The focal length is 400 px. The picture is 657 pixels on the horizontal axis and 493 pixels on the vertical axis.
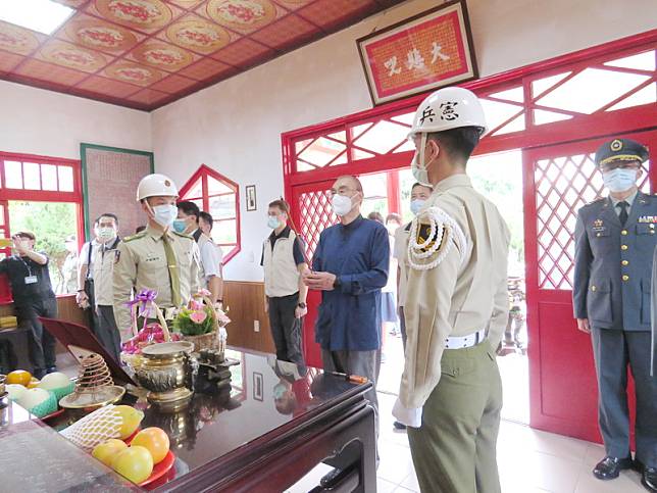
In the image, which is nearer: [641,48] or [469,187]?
[469,187]

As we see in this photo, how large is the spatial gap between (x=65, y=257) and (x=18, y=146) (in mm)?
1334

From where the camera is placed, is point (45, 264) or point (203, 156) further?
point (203, 156)

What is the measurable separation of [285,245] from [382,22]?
2018 millimetres

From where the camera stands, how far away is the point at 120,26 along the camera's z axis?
337 centimetres

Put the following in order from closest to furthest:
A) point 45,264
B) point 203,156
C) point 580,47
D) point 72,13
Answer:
point 580,47
point 72,13
point 45,264
point 203,156

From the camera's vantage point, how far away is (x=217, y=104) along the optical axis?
476cm

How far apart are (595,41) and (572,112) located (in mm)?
414

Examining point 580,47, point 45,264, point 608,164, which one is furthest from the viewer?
point 45,264

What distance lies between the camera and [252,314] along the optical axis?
14.8 feet

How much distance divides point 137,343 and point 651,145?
8.96ft

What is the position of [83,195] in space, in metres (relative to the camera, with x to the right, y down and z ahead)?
(-3.03, -0.63, 4.95)

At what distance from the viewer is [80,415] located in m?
0.98

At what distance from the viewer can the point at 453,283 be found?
1.02m

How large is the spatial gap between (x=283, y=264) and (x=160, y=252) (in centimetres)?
142

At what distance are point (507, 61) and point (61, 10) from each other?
11.3 feet

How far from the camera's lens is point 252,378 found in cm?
127

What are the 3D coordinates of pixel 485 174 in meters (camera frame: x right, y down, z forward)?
(2.88, -1.33, 7.35)

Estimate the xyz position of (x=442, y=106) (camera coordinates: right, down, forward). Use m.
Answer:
(0.34, -0.41, 1.18)

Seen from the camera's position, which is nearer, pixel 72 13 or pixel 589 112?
pixel 589 112

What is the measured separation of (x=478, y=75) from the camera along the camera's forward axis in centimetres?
282

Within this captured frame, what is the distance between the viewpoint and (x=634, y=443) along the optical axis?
2266mm

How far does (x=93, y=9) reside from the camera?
10.3 ft
